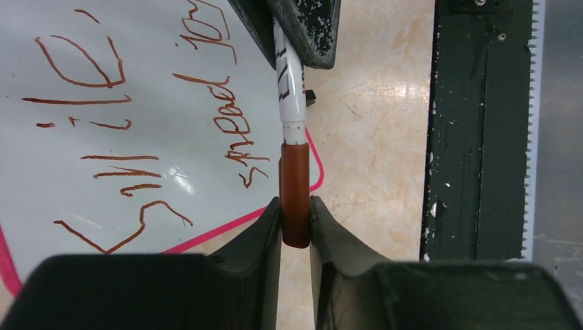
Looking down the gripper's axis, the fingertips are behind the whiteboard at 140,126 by 8.9 centimeters.
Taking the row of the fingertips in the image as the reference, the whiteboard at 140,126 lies above it.
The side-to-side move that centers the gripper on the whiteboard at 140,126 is 12.1 centimeters left.
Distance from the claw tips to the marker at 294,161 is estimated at 4.2 centimeters.
